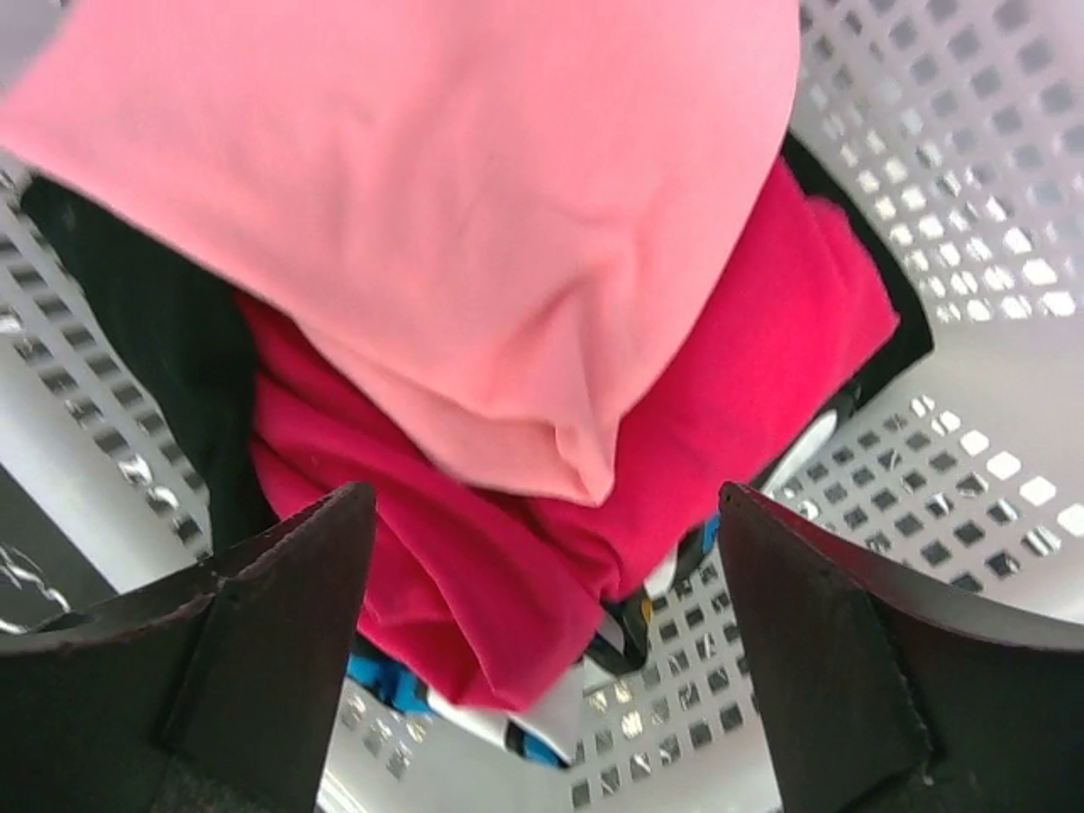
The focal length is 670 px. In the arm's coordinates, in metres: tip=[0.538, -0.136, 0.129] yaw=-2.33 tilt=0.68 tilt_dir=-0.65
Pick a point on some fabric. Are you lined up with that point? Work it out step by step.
Fabric: at (171, 320)
Going straight down, the gripper lands at: (553, 461)
Offset right in the picture ≈ -0.096 m
Offset up in the picture ≈ 0.040 m
Picture right, in the arm's axes = (cos(yaw), sin(yaw)) = (cos(-2.33), sin(-2.33)) = (-0.688, -0.725)
Picture up, in the arm's axes = (-sin(yaw), cos(yaw)) = (0.725, -0.688)
Move = offset right · picture right + offset up · picture up = -0.096 · (-0.688, -0.725) + 0.040 · (0.725, -0.688) = (0.095, 0.042) m
Target = tip + move = (0.538, -0.136) + (0.095, 0.042) = (0.633, -0.094) m
Distance to move = √(0.095² + 0.042²) = 0.104 m
Lined up (within 0.02 m)? 0.104 ≥ 0.02, so no
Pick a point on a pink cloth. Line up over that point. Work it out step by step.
Pink cloth: at (486, 583)
Going straight down, the gripper lands at: (553, 461)
Offset right in the picture ≈ -0.017 m
Offset up in the picture ≈ -0.030 m
Picture right, in the arm's axes = (cos(yaw), sin(yaw)) = (cos(-2.33), sin(-2.33)) = (-0.688, -0.725)
Picture up, in the arm's axes = (-sin(yaw), cos(yaw)) = (0.725, -0.688)
Move = offset right · picture right + offset up · picture up = -0.017 · (-0.688, -0.725) + (-0.030) · (0.725, -0.688) = (-0.010, 0.033) m
Target = tip + move = (0.538, -0.136) + (-0.010, 0.033) = (0.528, -0.103) m
Distance to move = √((-0.010)² + 0.033²) = 0.034 m
Lined up to begin with (within 0.02 m)? 0.034 ≥ 0.02, so no
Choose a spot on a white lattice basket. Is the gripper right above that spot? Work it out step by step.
White lattice basket: at (942, 105)
Going straight down, the gripper lands at: (553, 461)
Offset right in the picture ≈ 0.097 m
Offset up in the picture ≈ 0.091 m
Picture right, in the arm's axes = (cos(yaw), sin(yaw)) = (cos(-2.33), sin(-2.33)) = (-0.688, -0.725)
Picture up, in the arm's axes = (-sin(yaw), cos(yaw)) = (0.725, -0.688)
Move = offset right · picture right + offset up · picture up = 0.097 · (-0.688, -0.725) + 0.091 · (0.725, -0.688) = (-0.001, -0.133) m
Target = tip + move = (0.538, -0.136) + (-0.001, -0.133) = (0.537, -0.269) m
Distance to move = √((-0.001)² + (-0.133)²) = 0.133 m
Lined up (within 0.02 m)? 0.133 ≥ 0.02, so no
